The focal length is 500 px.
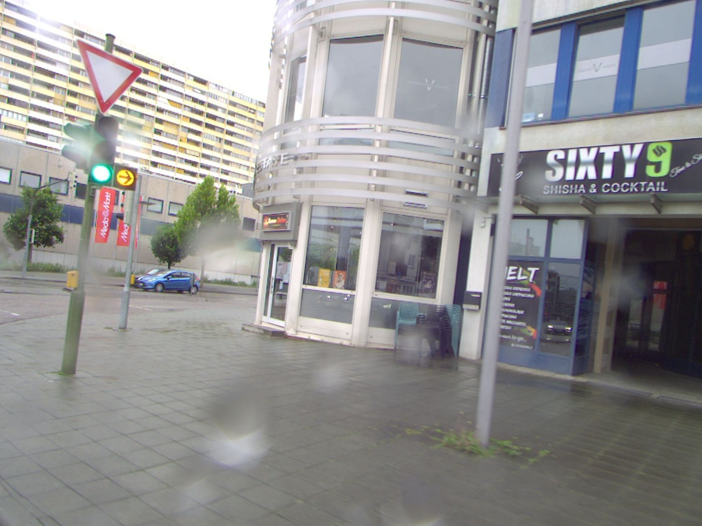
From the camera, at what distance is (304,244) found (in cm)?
1228

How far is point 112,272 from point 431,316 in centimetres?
4014

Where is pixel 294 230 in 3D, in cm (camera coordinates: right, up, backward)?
(-138, 76, -1225)

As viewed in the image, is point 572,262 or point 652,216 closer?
point 652,216

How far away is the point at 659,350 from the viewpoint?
16.0m

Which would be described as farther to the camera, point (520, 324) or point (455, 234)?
point (455, 234)

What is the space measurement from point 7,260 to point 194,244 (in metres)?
15.1

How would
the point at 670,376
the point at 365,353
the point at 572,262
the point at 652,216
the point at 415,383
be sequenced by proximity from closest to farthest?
the point at 415,383 < the point at 652,216 < the point at 572,262 < the point at 365,353 < the point at 670,376

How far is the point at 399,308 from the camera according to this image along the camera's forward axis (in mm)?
11631

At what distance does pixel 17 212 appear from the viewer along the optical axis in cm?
4287

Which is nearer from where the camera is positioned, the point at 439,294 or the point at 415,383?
the point at 415,383

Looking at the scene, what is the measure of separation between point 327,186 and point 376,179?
1.50 meters

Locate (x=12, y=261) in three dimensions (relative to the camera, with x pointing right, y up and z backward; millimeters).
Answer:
(-32050, 97, -47133)

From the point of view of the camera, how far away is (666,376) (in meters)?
12.3

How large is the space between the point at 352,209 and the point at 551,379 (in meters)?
5.64

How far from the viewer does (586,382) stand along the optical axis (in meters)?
9.15

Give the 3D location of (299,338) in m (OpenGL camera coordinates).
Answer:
(-1.25, -1.77, -12.09)

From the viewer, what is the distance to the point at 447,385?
25.5 feet

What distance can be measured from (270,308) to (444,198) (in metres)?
5.32

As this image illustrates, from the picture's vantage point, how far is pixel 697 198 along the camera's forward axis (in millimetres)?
8637

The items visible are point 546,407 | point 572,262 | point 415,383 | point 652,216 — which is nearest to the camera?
point 546,407

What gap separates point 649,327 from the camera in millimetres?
15949

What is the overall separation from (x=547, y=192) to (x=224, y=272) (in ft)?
182
